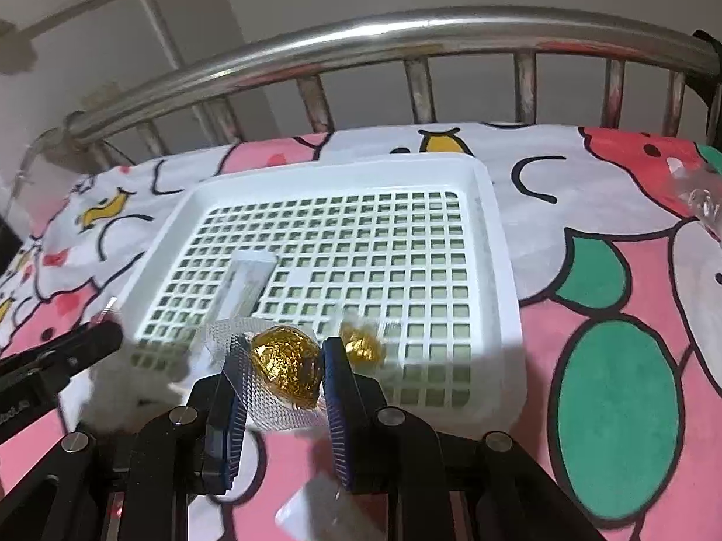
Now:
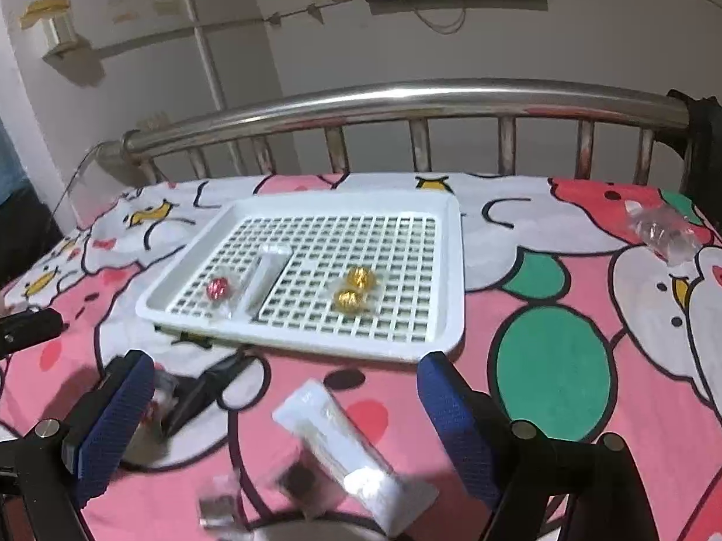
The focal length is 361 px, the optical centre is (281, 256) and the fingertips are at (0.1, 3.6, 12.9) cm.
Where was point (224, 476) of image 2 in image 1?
out of view
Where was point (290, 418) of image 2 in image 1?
[300, 525]
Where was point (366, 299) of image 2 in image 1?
[384, 332]
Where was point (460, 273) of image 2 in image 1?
[508, 280]
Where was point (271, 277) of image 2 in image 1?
[250, 300]
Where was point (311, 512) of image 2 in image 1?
out of view
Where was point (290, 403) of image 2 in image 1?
[298, 504]
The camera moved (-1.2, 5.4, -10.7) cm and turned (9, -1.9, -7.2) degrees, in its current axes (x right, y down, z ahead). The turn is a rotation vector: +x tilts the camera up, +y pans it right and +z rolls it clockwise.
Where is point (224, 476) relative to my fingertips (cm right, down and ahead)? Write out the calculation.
Same point in image 1: out of view, so can't triangulate
Depth by eye ≈ 22.0 cm
Right of the camera ≈ -4.1 cm
Down from the camera ≈ 15.8 cm
From the fingertips = (right, down, depth) − fingertips = (-4.1, 15.8, 22.0) − (0.1, 3.6, 12.9) = (-4.2, 12.2, 9.1) cm
Would the fingertips close on that exact spot? no
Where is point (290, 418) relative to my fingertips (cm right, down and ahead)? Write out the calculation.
Same point in image 1: (300, 525)
Lens distortion: too large to triangulate
Depth by eye ≈ 23.9 cm
Right of the camera ≈ 0.6 cm
Down from the camera ≈ 11.6 cm
From the fingertips = (right, down, depth) − fingertips = (0.6, 11.6, 23.9) − (0.1, 3.6, 12.9) = (0.5, 8.0, 11.0) cm
Would the fingertips close on that exact spot? no
